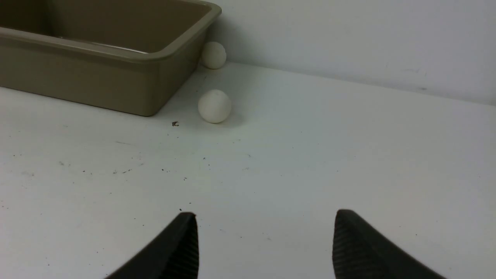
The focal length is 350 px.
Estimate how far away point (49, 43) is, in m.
0.357
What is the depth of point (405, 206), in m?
0.351
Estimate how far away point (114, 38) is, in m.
0.573
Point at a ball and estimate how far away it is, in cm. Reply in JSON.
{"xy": [214, 102], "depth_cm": 41.0}
